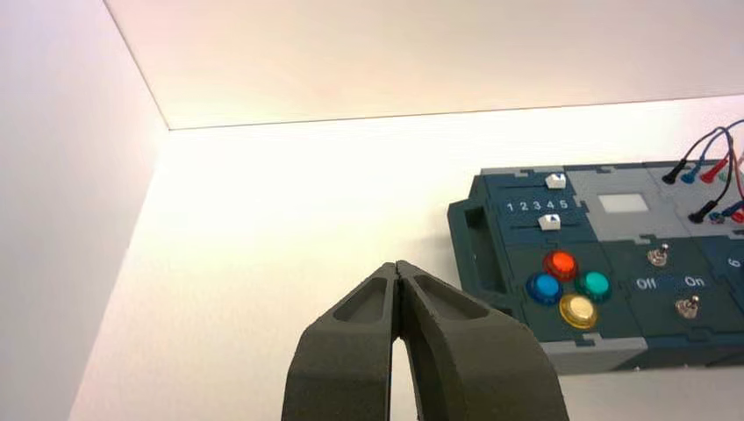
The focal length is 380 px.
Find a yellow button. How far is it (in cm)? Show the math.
Position in the image: (577, 307)
Edges: (560, 311), (596, 311)
Size in pixels = 596 − 560 = 36 px
Real size ≈ 3.0 cm
Distance = focal length × real size / size in pixels = 380 × 3.0 / 36 = 31.7 cm
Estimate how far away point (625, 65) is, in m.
0.602
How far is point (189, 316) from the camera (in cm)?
43.3
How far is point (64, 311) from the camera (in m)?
0.379
